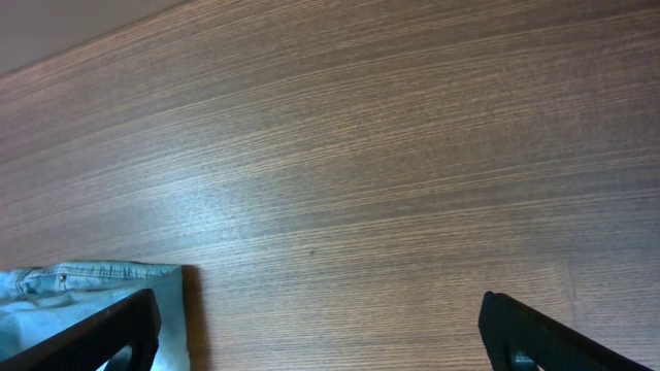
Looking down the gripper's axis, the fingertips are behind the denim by 18.7 cm.
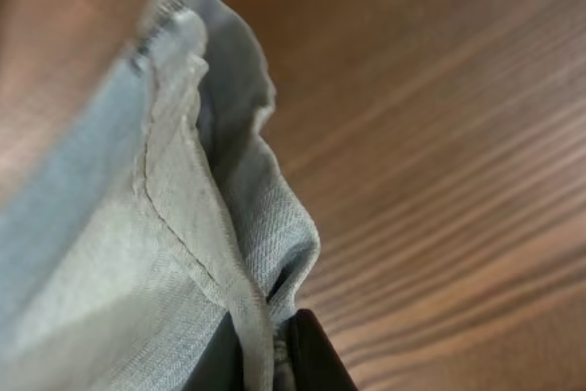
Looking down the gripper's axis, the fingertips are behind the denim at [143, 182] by 13.0 cm.
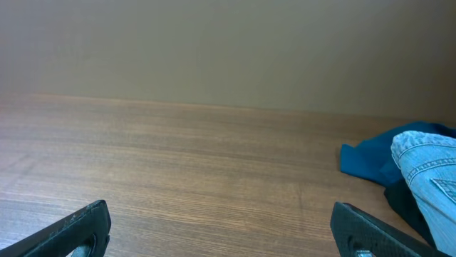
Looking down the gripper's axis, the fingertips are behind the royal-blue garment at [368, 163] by 26.6 cm.
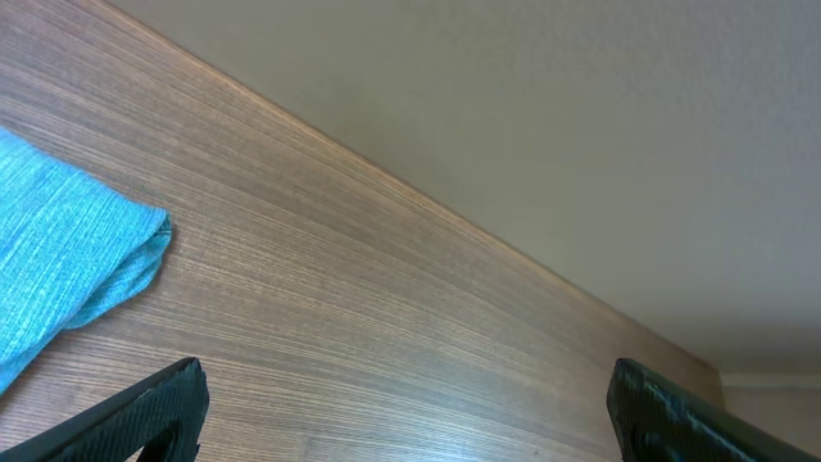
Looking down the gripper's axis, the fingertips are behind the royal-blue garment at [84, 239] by 15.1 cm.
